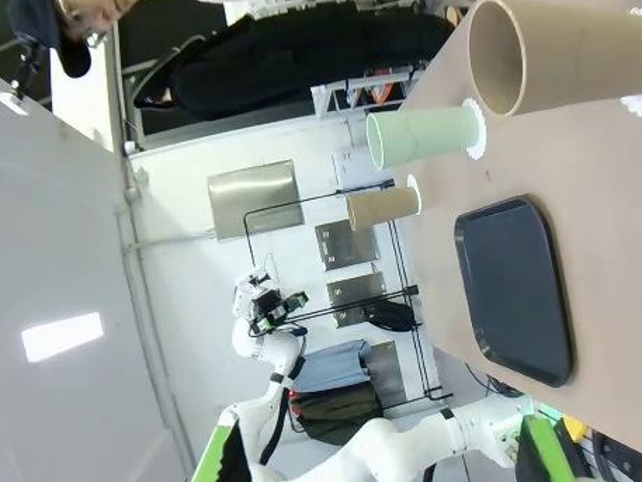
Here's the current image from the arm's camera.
Query: Depth of the spot at pixel 453,294 from the viewer? [m]
Result: 1.03 m
Query: what is distance of the spot at pixel 210,396 to the camera
[m]
Result: 4.42 m
Query: Tell me the distance between the camera and the spot at pixel 372,235. [m]
Result: 4.40 m
Query: I want to know how far the spot at pixel 323,179 is from the camera. [m]
Result: 4.41 m
